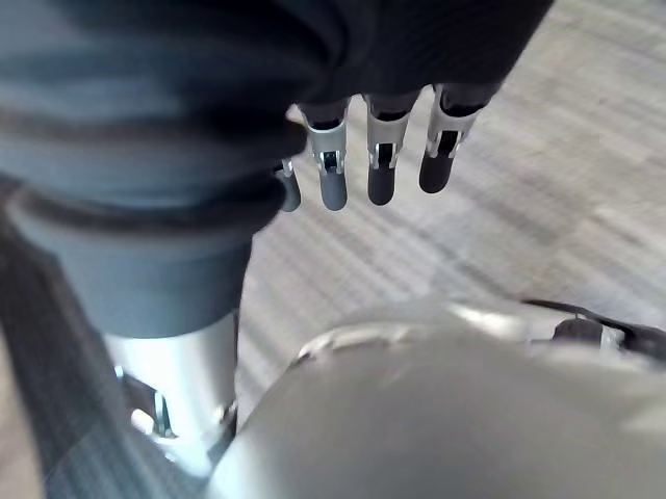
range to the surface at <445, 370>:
13.4 centimeters
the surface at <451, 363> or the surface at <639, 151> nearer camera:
the surface at <451, 363>
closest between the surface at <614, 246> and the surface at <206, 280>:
the surface at <206, 280>
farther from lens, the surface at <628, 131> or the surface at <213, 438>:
the surface at <628, 131>
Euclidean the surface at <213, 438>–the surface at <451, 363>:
9.6 centimeters
